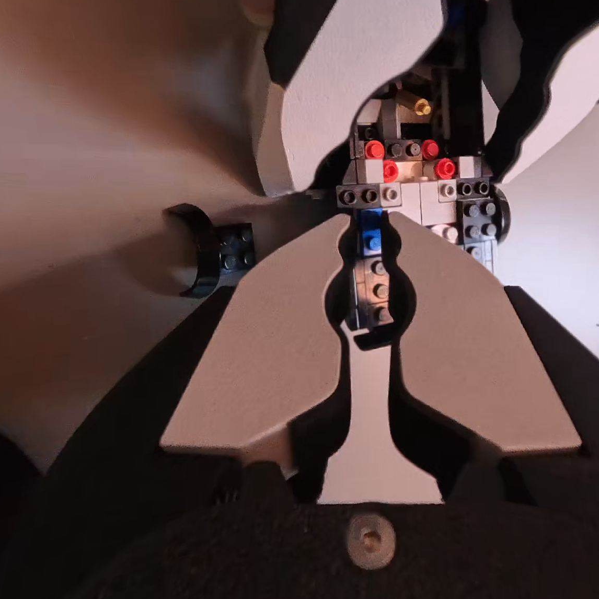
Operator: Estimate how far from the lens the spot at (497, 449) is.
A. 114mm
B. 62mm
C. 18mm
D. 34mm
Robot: B
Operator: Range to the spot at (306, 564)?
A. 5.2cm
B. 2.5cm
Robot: A
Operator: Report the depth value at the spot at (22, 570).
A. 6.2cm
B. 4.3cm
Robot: A
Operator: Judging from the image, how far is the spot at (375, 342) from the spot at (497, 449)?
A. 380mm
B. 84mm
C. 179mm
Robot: B
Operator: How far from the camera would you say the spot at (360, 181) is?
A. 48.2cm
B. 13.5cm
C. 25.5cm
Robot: B
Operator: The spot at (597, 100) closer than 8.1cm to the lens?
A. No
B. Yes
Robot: A
